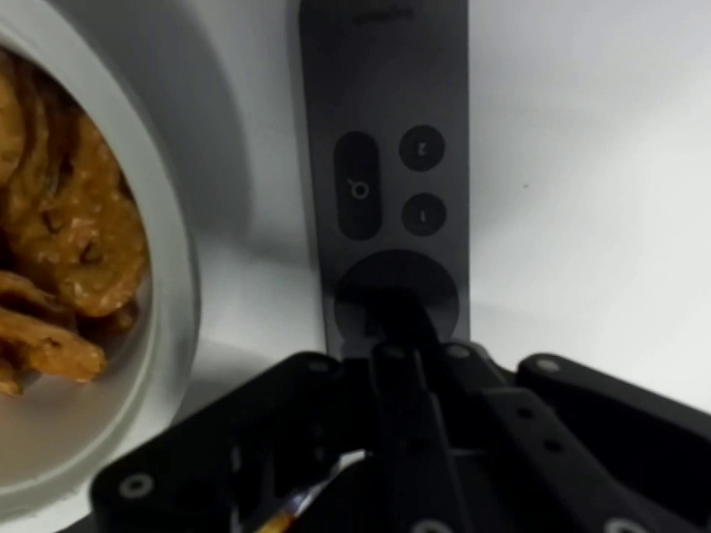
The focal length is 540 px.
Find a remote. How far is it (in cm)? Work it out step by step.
Position in the image: (388, 89)
Opposite edges: (311, 178), (468, 177)
Size in the image = sqrt((468 - 311)^2 + (178 - 177)^2) = 157 px
Real size: about 4.6 cm
Depth = focal length * real size / size in the image = 540 * 4.6 / 157 = 15.8 cm
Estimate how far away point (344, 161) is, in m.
0.158
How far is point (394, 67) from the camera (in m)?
0.150
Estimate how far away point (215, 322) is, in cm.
18.7
